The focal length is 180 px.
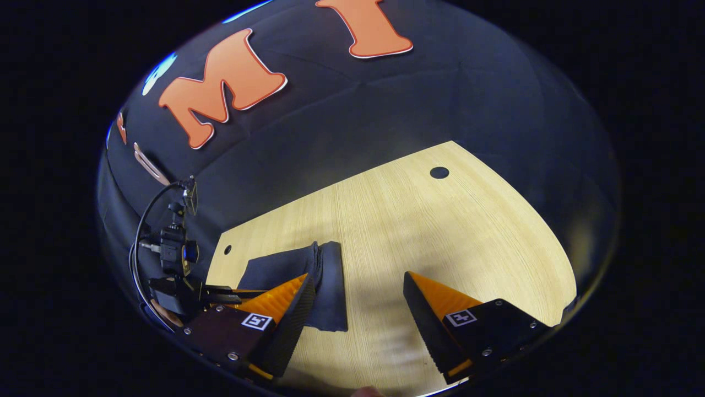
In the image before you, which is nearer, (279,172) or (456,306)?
(456,306)

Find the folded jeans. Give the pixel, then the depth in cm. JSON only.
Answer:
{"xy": [327, 281], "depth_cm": 32.6}

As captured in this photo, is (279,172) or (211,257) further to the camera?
(211,257)

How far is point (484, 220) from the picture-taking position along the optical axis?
293 millimetres

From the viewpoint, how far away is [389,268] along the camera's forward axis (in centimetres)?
32.2

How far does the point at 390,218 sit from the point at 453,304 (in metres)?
0.336

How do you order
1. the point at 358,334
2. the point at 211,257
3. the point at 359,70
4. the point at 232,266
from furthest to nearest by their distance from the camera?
the point at 211,257 → the point at 232,266 → the point at 359,70 → the point at 358,334

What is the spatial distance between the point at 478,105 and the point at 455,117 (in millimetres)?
119

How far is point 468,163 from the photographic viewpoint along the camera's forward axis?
433mm

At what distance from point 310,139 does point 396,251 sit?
386 millimetres

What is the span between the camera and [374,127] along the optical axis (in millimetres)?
447

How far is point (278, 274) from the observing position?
1.205 ft

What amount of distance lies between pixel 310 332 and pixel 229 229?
2.359 ft

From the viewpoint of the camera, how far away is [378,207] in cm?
46.2

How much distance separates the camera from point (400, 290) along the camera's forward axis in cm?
27.8

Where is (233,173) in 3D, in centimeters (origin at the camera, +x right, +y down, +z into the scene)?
(-39.3, -11.0, 47.2)

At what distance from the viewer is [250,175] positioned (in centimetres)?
49.8

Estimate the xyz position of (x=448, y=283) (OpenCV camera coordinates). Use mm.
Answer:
(167, 160, 246)
